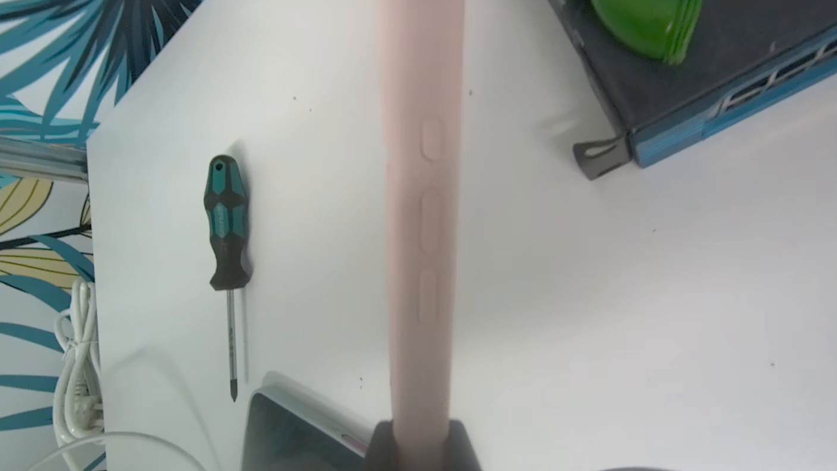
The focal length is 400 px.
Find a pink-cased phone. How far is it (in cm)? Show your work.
Pixel: (419, 356)
Edge pixels: (388, 236), (455, 238)
Span in the image = √((455 - 388)² + (238 - 236)²) = 67 px
Real span ≈ 1.2 cm
Depth = focal length × real span / span in the image = 400 × 1.2 / 67 = 7.2 cm
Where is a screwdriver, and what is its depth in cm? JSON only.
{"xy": [226, 199], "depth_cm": 30.3}
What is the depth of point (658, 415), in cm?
16.7
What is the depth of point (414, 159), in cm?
6.5
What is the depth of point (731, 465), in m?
0.153
